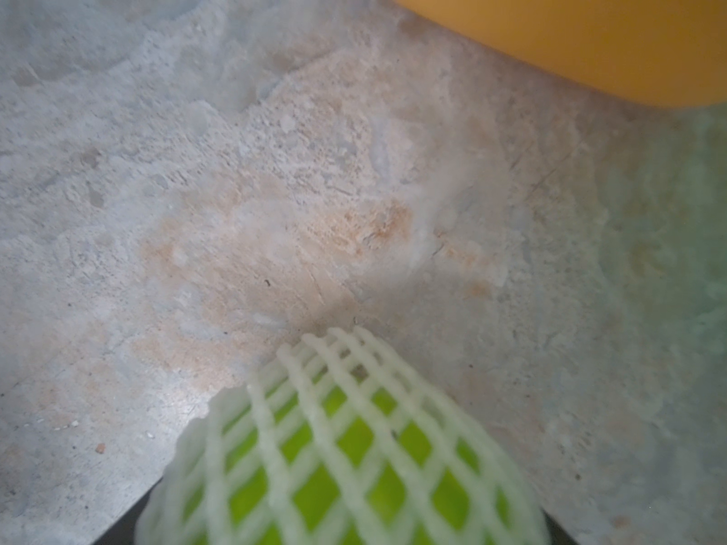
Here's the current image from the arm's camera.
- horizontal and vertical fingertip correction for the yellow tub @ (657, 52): Right: 7.3 cm, then up: 10.2 cm
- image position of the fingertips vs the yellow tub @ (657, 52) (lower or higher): Lower
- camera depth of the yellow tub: 7.0 cm
